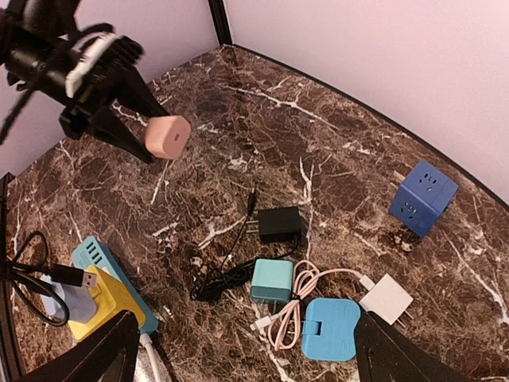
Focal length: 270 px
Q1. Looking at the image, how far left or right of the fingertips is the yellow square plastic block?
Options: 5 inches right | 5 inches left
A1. 5 inches left

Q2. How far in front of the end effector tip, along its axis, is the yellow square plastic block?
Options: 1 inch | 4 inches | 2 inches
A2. 4 inches

